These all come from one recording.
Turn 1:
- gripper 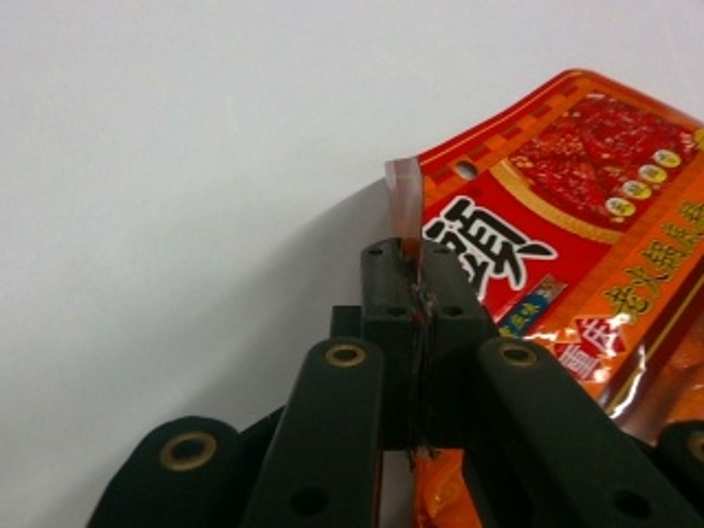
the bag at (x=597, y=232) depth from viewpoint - 14 cm
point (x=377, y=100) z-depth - 18 cm
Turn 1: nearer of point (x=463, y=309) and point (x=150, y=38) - point (x=463, y=309)
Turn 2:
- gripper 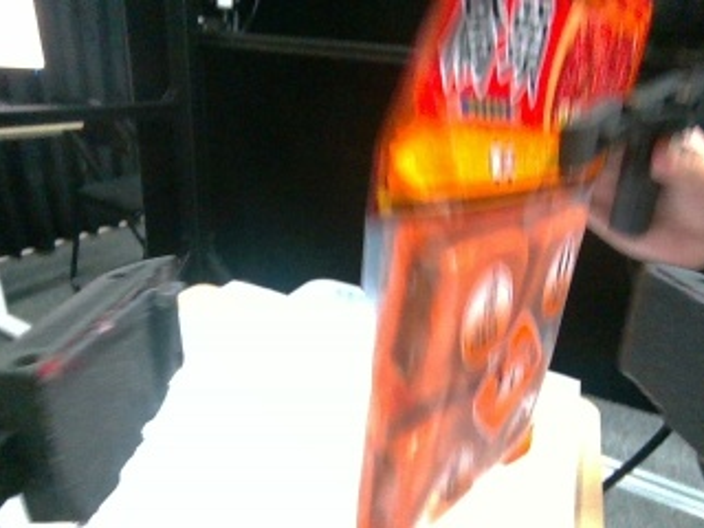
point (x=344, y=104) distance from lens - 136 cm
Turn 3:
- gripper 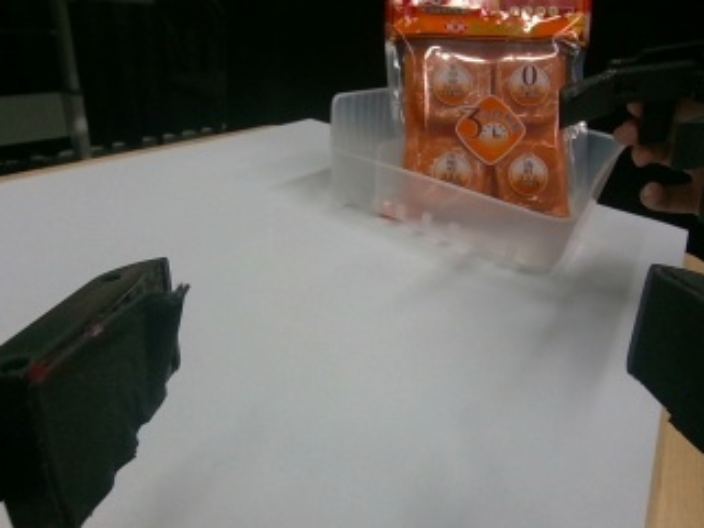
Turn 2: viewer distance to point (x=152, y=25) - 135 cm
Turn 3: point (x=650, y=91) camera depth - 28 cm
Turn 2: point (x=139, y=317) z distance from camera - 8 cm
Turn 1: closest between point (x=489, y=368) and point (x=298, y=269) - point (x=489, y=368)
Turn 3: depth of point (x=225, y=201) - 43 cm
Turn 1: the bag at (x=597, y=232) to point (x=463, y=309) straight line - 8 cm
